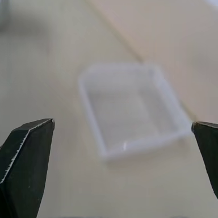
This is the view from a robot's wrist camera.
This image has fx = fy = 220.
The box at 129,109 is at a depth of 26.6 cm.
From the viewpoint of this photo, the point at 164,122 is 27.3 cm away.
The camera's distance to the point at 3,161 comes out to 6.3 cm.
